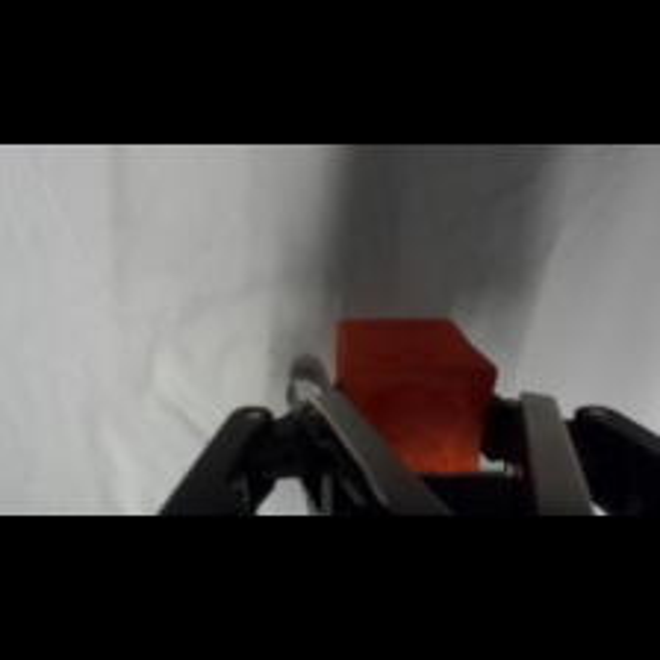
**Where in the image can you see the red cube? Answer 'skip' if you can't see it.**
[413, 396]

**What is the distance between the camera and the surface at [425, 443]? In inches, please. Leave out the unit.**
5

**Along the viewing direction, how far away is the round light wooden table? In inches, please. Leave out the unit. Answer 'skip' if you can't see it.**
skip

